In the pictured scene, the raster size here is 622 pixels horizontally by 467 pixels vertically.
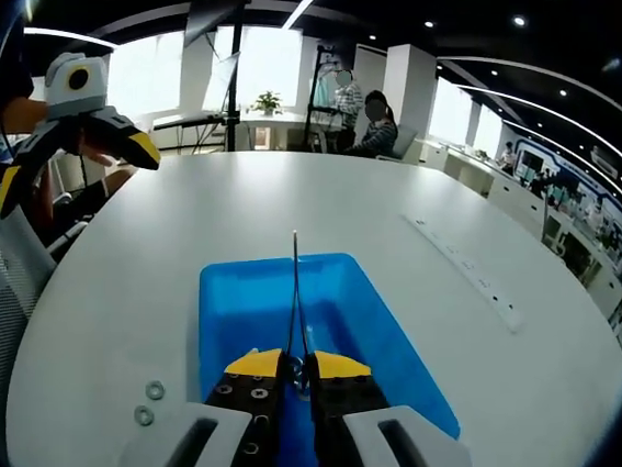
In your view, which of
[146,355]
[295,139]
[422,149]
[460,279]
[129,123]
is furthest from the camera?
[422,149]

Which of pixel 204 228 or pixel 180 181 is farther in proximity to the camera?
pixel 180 181

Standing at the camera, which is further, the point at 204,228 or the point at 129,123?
the point at 204,228

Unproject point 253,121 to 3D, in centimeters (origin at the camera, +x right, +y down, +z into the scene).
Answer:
(-53.0, -107.9, 199.1)

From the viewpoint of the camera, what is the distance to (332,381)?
7.4cm

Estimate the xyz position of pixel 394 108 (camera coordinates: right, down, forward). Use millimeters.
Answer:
(1528, -2285, 3588)

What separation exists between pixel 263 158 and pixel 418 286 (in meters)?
0.542

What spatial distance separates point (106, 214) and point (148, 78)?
14.528 feet

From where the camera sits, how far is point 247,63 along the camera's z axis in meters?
3.137

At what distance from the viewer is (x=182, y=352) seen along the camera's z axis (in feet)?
0.465

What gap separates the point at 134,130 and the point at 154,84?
4.506m

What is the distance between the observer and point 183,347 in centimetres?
14.5

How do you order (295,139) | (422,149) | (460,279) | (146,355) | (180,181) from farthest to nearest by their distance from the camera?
1. (422,149)
2. (295,139)
3. (180,181)
4. (460,279)
5. (146,355)

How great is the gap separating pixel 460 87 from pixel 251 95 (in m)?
4.708

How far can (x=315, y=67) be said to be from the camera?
5.122 ft

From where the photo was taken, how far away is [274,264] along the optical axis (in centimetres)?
17.3

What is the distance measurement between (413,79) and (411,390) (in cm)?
452.2

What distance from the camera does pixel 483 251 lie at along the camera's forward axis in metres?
0.352

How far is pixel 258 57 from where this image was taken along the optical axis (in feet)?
10.300

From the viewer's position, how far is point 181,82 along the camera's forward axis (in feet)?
9.825

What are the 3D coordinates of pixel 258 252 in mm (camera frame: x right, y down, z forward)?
(-61, 21, 264)

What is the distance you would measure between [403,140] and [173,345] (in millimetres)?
2299

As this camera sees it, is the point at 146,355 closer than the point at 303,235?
Yes
